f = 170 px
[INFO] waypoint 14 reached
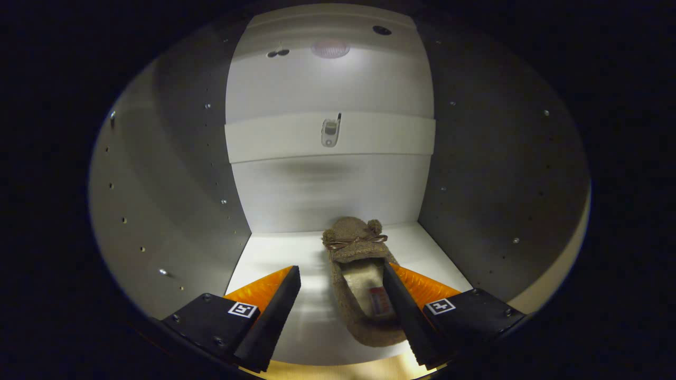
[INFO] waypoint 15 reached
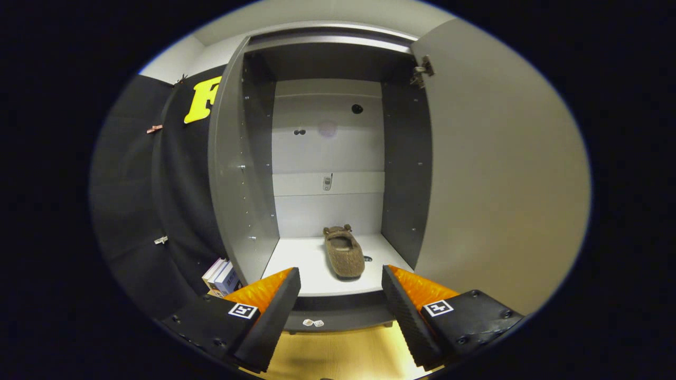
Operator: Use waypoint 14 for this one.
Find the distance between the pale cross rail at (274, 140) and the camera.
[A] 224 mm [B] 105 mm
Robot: A
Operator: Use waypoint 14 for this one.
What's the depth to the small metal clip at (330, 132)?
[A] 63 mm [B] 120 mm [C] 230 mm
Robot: C
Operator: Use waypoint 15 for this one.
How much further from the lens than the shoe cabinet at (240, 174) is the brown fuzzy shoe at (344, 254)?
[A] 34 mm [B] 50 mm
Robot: B
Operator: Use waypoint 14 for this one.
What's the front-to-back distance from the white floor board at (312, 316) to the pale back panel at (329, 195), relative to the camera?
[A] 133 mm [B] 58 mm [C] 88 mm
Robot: A
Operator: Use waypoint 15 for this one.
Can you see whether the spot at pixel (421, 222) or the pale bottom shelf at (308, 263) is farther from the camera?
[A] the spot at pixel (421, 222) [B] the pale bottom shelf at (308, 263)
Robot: B
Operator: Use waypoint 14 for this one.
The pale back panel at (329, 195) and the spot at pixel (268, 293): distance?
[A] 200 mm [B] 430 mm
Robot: A
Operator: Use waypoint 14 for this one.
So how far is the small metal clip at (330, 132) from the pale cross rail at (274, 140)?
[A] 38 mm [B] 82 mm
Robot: B
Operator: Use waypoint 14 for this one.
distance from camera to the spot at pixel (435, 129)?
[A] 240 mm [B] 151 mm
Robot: A
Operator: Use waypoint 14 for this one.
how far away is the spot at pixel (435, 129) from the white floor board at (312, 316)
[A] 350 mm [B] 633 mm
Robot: A
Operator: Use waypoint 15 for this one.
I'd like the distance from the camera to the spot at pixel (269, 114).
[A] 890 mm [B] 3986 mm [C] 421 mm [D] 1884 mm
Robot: C
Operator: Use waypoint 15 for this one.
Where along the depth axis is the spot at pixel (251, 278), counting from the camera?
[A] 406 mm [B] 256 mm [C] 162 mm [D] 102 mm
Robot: B
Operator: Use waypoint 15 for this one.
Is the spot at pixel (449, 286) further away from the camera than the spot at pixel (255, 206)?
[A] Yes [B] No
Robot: B
